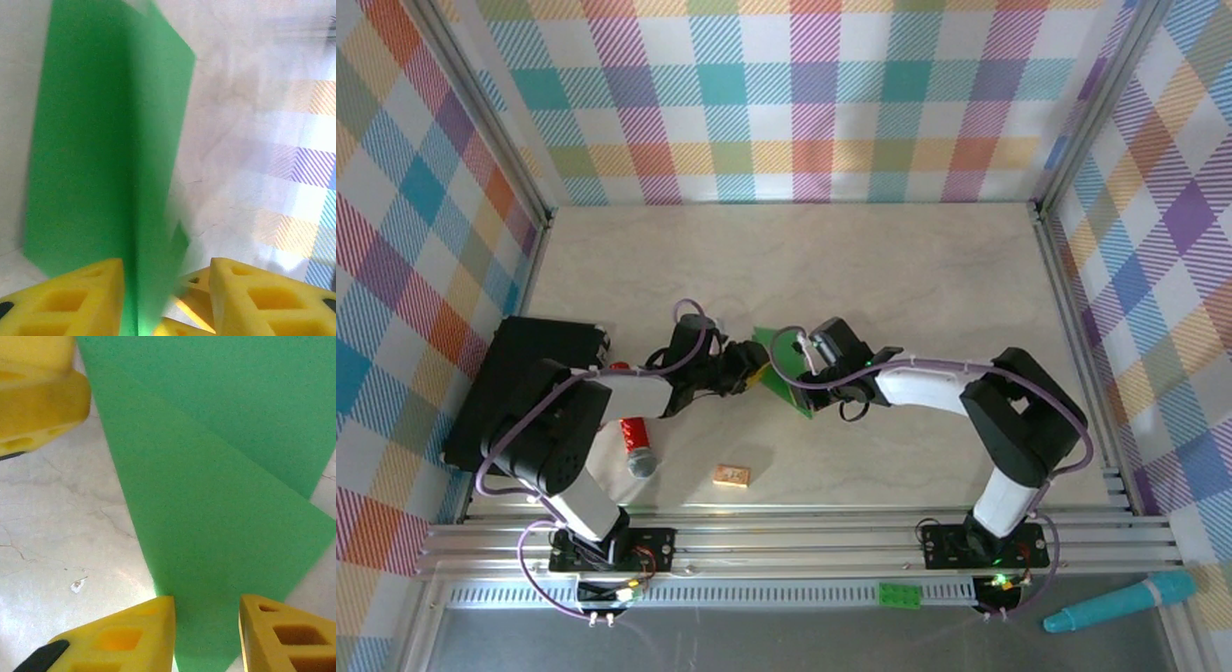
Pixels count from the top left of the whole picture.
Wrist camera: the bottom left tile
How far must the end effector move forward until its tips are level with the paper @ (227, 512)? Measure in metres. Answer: 0.031
